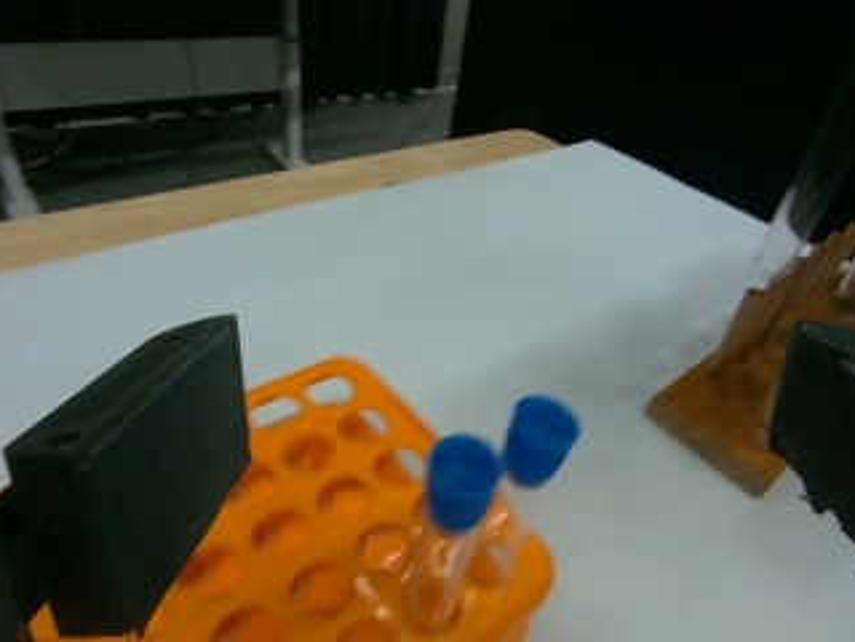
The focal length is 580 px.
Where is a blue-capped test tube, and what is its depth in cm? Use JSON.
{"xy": [463, 466], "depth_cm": 12.3}
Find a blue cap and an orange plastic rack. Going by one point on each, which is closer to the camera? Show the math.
Blue cap: pixel (543, 434), depth ≈ 13.3 cm
Orange plastic rack: pixel (295, 571), depth ≈ 16.8 cm
Comparison: 13.3 < 16.8
Closer: blue cap
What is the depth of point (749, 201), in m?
0.973
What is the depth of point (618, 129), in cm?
116.4
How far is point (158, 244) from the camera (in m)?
0.368
